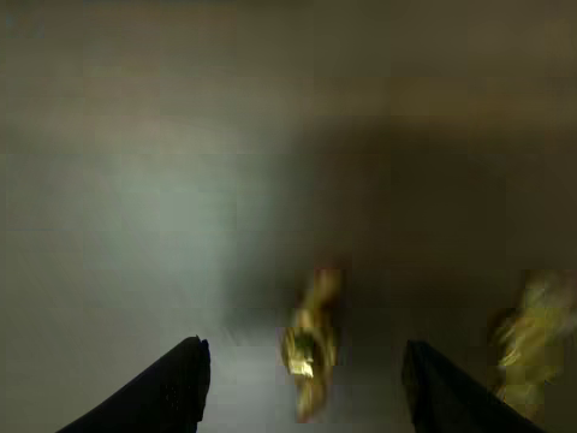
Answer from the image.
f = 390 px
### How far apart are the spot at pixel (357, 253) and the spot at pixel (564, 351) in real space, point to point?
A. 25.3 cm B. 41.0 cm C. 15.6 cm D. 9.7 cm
D

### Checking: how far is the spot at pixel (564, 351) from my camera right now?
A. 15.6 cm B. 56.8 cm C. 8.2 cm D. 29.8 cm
A

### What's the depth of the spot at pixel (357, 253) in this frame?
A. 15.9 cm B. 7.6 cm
A

